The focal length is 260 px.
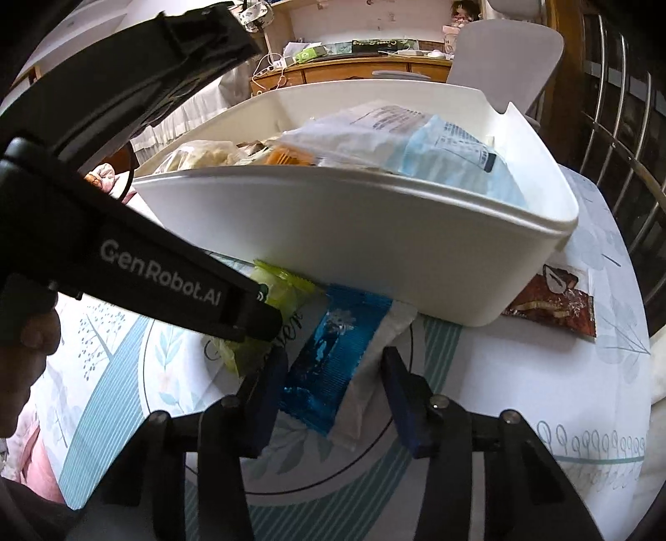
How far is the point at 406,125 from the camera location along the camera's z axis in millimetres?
122

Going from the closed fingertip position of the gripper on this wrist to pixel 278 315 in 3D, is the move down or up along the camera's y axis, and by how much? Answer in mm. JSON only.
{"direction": "up", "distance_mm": 21}

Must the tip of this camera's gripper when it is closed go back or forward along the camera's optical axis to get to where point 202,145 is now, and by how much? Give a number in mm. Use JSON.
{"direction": "forward", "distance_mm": 53}

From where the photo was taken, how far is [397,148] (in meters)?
0.101

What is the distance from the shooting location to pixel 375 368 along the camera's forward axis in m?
0.120

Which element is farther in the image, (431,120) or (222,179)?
(431,120)

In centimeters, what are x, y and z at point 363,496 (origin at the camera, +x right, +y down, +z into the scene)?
(1.4, 10.2, 9.3)

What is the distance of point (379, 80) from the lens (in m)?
0.218

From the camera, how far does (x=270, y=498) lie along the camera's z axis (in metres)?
0.096

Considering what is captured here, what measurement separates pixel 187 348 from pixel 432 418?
0.159 meters

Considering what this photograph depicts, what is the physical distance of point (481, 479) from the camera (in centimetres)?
8.3

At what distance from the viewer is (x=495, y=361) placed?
12.0 cm

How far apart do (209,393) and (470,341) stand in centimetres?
16.0

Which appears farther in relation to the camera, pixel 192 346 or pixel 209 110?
pixel 209 110

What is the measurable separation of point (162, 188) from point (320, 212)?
0.418 feet

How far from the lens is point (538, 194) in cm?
9.6

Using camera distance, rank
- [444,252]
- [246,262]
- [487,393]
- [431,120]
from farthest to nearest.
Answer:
1. [246,262]
2. [431,120]
3. [487,393]
4. [444,252]

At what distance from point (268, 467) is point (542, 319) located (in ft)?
0.598

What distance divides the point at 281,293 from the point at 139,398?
0.457 ft

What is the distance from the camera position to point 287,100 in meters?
0.281

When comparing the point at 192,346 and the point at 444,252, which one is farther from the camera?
the point at 192,346

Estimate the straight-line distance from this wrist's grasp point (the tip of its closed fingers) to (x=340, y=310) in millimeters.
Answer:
24

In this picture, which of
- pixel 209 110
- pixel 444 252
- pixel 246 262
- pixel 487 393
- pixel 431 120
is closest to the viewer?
pixel 444 252

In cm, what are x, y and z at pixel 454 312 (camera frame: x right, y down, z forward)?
(6.5, 1.4, 12.6)

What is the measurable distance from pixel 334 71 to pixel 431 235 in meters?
1.185

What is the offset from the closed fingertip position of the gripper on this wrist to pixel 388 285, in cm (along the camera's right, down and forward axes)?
(2.7, -3.7, 0.1)

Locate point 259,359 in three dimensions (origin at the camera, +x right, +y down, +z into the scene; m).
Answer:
(-0.042, 0.041, 0.136)
